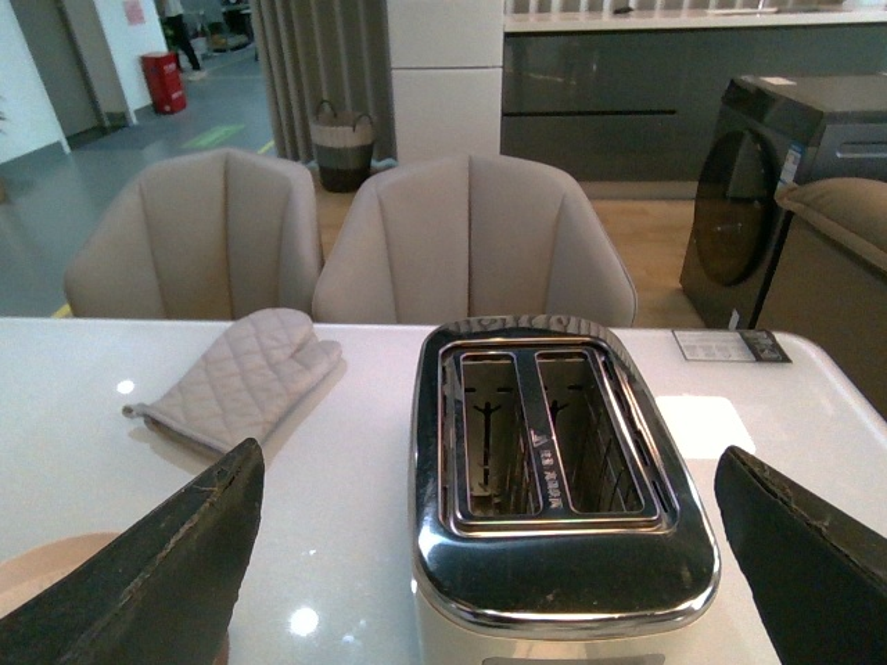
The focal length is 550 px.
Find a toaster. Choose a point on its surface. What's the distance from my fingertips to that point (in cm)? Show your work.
Where the fingertips would meet: pixel (486, 462), depth ≈ 10.0 cm
Toaster: pixel (555, 563), depth ≈ 25.7 cm
Forward = object depth - fingertip depth = 25.7 - 10.0 = 15.7 cm
Right of the fingertips ≈ 4.4 cm
Down from the fingertips ≈ 8.3 cm
Total distance = √(forward² + right² + down²) = √(15.7² + 4.4² + 8.3²) = 18.3 cm
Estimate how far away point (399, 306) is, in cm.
92.2
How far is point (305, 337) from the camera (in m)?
0.73
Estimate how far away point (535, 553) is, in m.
0.26
